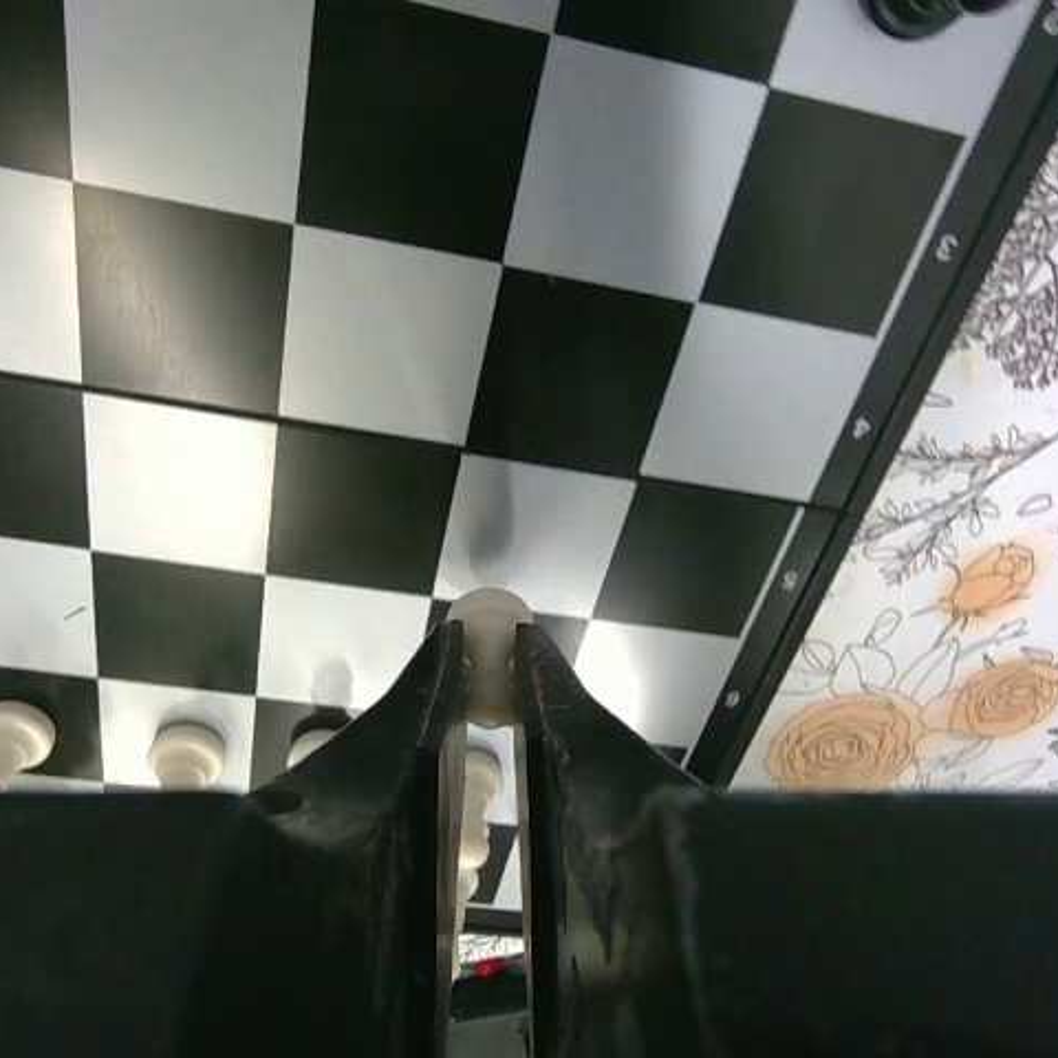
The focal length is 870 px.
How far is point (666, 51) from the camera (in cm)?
11.7
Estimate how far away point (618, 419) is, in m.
0.148
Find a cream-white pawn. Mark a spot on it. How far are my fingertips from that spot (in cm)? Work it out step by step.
Where the fingertips would meet: pixel (485, 651), depth: about 14.9 cm
Cream-white pawn: pixel (190, 750), depth: about 17.9 cm
Forward = object depth - fingertip depth = 17.9 - 14.9 = 3.0 cm
Right of the fingertips: about -6.2 cm
Down from the fingertips: about 2.5 cm
Total distance = sqrt(forward^2 + right^2 + down^2) = sqrt(3.0^2 + (-6.2)^2 + 2.5^2) = 7.3 cm
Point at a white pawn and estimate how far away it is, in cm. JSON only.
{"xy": [14, 737], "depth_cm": 17.2}
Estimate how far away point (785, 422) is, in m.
0.149
